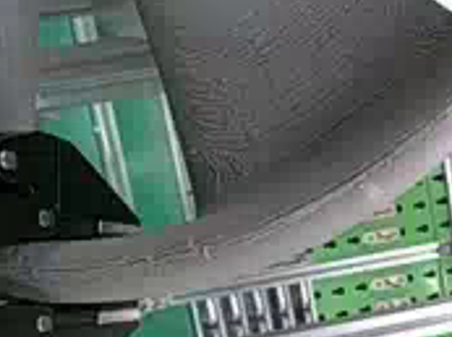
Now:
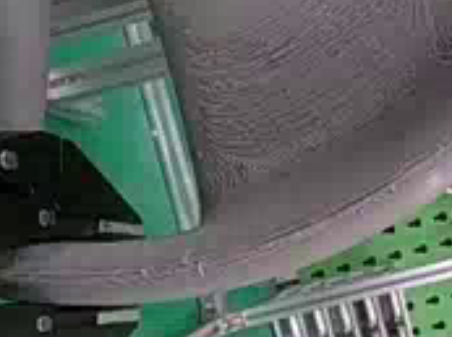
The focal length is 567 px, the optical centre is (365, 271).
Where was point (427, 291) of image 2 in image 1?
[333, 283]
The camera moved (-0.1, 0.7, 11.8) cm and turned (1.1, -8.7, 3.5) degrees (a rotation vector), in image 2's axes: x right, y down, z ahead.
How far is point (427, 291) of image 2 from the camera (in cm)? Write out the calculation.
In image 1: (333, 283)
Lens distortion: small
With the camera's turn undone = (333, 283) rotated by (-1.1, 8.7, -3.5) degrees = (420, 293)
Parallax in x = 420 − 427 = -7 px, too small to triangulate
Estimated depth ≈ 107.3 cm
